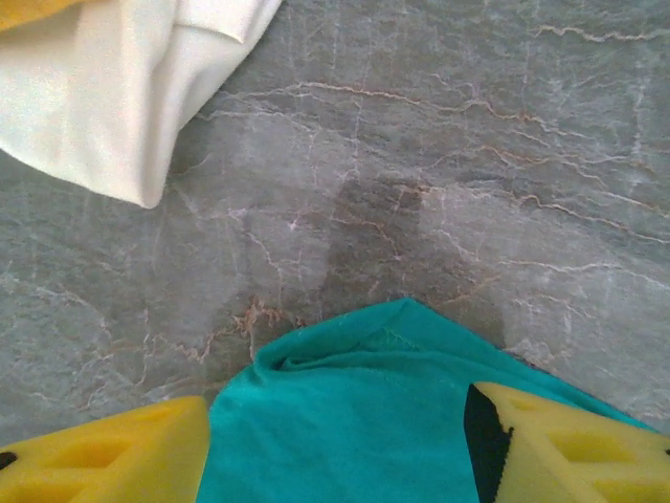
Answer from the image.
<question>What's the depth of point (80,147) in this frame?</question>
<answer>96 millimeters</answer>
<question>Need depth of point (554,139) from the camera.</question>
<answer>102 millimeters</answer>
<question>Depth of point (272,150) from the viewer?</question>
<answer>108 millimeters</answer>
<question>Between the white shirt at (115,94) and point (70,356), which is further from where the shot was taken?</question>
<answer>Point (70,356)</answer>
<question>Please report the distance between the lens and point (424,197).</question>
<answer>106 millimeters</answer>
